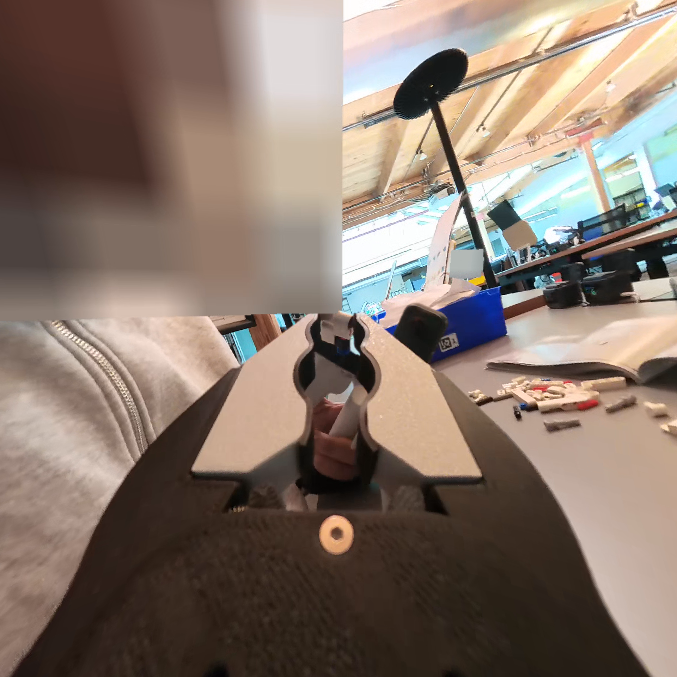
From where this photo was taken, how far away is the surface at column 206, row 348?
11.2 in.
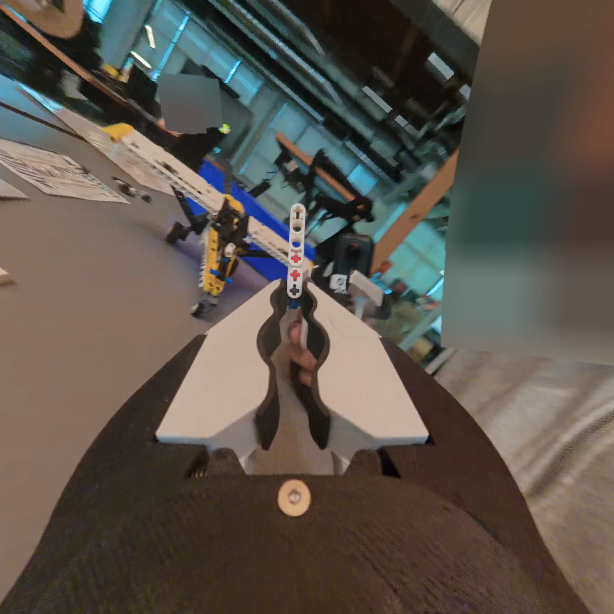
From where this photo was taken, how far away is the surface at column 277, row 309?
4.4 in.
